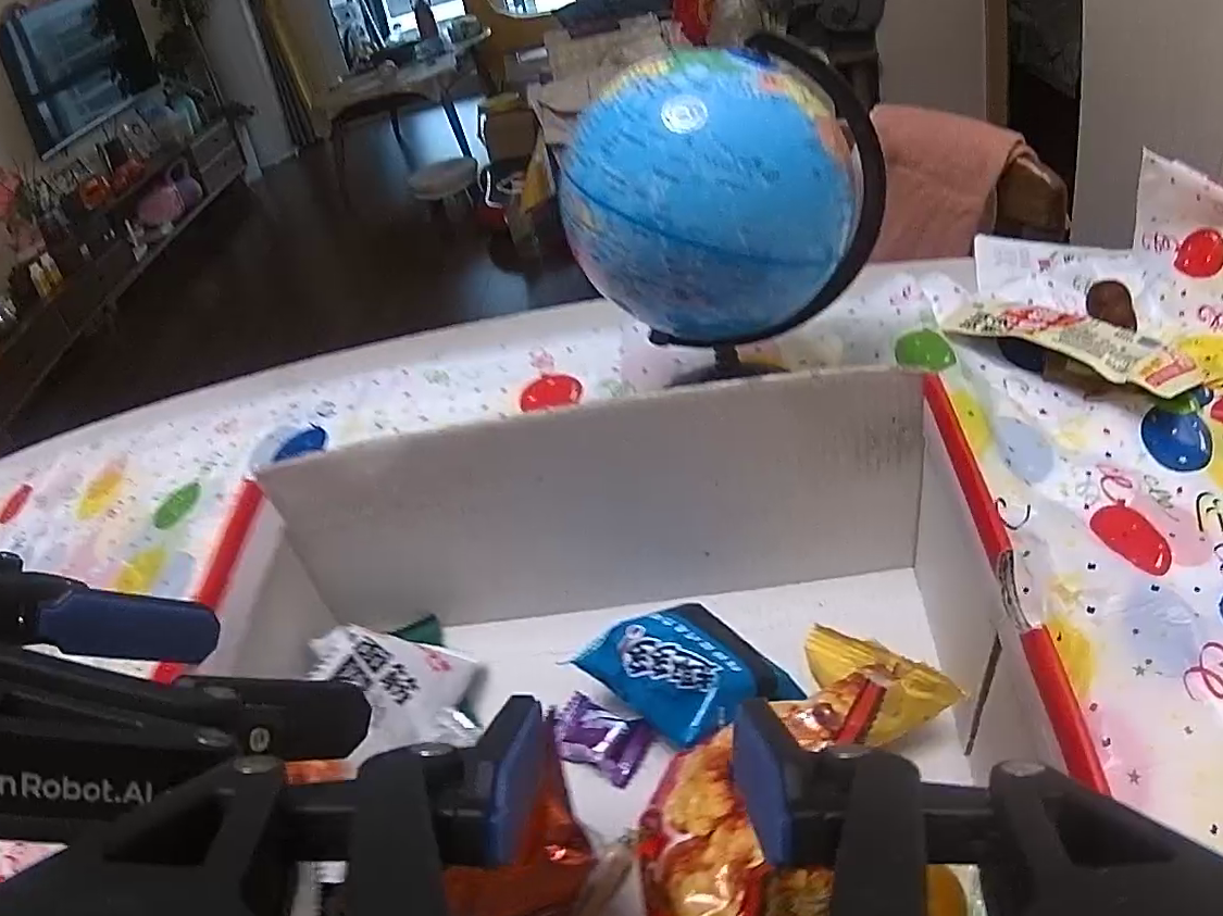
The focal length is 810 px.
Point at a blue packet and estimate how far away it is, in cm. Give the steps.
Location: (678, 667)
Endpoints: (652, 724), (729, 629)
Apparent size = √((729 − 652)² + (724 − 629)²) = 122 px
Physical size ≈ 4.7 cm
Depth = focal length × physical size / apparent size = 810 × 4.7 / 122 = 31.2 cm
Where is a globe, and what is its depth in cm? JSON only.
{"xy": [709, 172], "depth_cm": 29.9}
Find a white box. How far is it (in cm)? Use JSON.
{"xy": [787, 505], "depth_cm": 33.2}
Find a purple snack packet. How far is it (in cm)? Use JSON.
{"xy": [594, 736], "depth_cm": 31.7}
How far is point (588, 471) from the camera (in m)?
0.320
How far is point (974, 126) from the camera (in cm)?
66.3
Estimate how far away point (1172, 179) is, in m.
0.416
